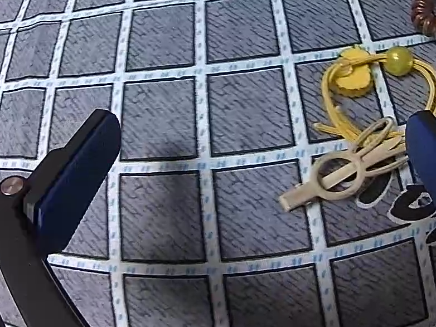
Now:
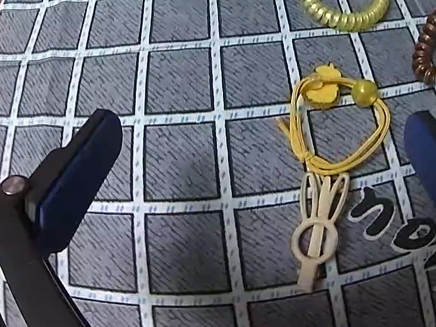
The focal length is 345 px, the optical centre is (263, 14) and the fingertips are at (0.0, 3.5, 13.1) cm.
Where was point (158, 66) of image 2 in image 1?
[141, 23]
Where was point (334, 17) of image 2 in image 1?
out of view
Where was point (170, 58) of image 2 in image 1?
[154, 15]
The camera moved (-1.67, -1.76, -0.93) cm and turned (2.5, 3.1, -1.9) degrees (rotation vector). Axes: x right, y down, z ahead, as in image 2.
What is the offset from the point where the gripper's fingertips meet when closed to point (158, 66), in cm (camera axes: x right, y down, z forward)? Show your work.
Match in image 1: (141, 23)
Lens distortion: small
With the camera's turn undone = (141, 23) rotated by (-2.5, -3.1, 1.9) degrees = (119, 34)
Parallax in x = 119 - 158 = -39 px
Pixels from centre = 119 - 263 = -144 px
Depth = (focal length * move right - pixels from centre * move ahead) / parallax = (345 * (-1.67) - (-144) * (-0.93)) / (-39) = (-576.15 - 133.92) / (-39) = -710.07 / (-39) = 18.2 cm
Right of the camera: about -5.8 cm
Down from the camera: about 2.9 cm
Offset = (right, down, depth) - fingertips = (-5.8, 2.9, 18.2) - (0.0, 3.5, 13.1) = (-5.8, -0.6, 5.1) cm
If I closed now, would that point be between the fingertips? no
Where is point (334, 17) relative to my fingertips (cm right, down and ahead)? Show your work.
Match in image 1: out of view, so can't triangulate
Depth: about 19.3 cm
Right of the camera = (x - centre x) * depth / focal length = (334 - 263) * 19.3 / 345 = 4.0 cm
Down from the camera = (y - centre y) * depth / focal length = (17 - 14) * 19.3 / 345 = 0.2 cm
Offset = (right, down, depth) - fingertips = (4.0, 0.2, 19.3) - (0.0, 3.5, 13.1) = (4.0, -3.3, 6.2) cm
If I closed now, would that point be between the fingertips? no
